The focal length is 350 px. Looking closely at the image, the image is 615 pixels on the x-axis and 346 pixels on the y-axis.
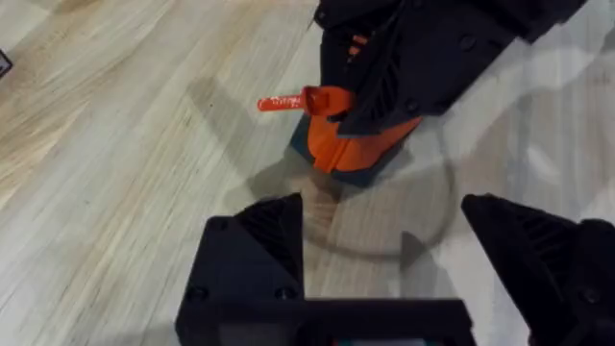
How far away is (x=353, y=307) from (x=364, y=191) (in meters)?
0.196

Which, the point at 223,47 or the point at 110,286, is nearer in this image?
the point at 110,286

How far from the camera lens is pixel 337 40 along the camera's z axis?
199 millimetres

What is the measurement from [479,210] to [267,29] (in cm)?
27.9

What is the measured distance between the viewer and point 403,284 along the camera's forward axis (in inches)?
10.53

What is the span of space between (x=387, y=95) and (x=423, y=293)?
163mm

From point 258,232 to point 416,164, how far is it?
0.654 ft

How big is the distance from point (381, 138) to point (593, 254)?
0.136 m

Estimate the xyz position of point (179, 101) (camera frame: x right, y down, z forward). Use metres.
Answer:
(-0.112, -0.067, 0.311)

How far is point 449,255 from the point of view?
283 millimetres

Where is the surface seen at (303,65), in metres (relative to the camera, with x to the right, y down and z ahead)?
(-0.001, -0.110, 0.349)

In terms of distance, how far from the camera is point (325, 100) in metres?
0.204

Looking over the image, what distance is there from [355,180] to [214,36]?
0.203 metres

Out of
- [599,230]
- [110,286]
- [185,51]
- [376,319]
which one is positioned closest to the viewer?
[376,319]

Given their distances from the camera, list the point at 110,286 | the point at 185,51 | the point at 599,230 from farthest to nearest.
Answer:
1. the point at 185,51
2. the point at 110,286
3. the point at 599,230

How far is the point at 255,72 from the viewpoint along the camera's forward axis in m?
0.337

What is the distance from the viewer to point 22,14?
12.94 inches

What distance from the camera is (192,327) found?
0.343 feet

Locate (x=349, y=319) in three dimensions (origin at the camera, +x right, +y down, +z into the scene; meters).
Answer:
(0.013, 0.042, 0.103)

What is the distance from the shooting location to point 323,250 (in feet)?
0.888

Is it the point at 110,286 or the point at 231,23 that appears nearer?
the point at 110,286

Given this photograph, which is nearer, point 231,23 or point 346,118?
point 346,118

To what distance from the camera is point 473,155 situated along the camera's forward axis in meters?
0.331
